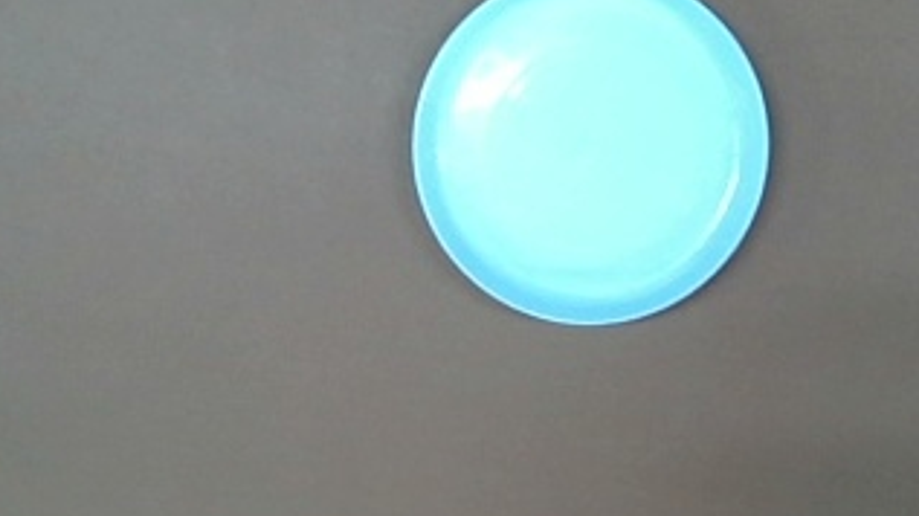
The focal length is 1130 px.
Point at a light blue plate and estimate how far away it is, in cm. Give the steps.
Location: (592, 120)
Edges: (416, 144), (766, 144)
Size in the image = 766 - 416 = 350 px
True size ≈ 18.5 cm
Distance = focal length · true size / size in the image = 1130 · 18.5 / 350 = 59.7 cm
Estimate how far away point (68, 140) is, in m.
0.63
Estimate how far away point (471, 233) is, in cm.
61.2
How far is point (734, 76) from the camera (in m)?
0.58
